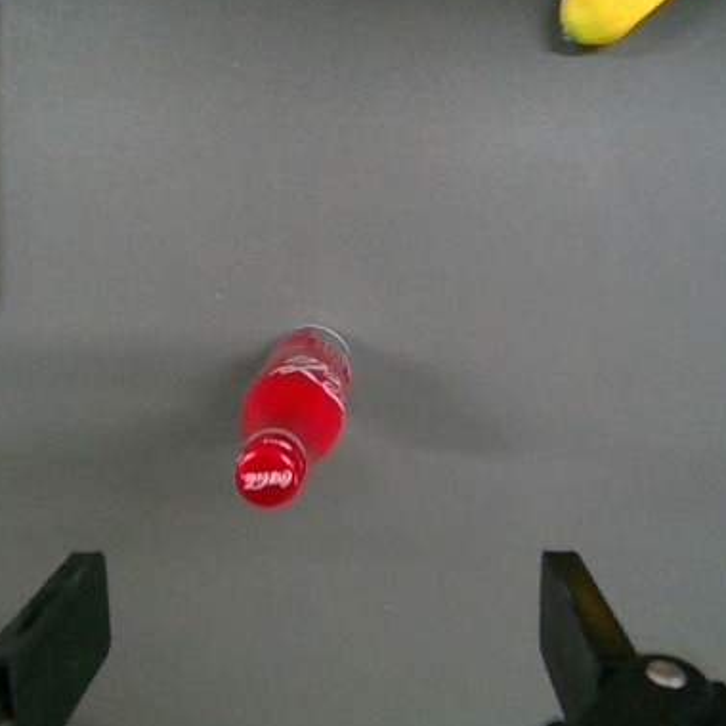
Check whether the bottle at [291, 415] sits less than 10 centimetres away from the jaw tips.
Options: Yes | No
No
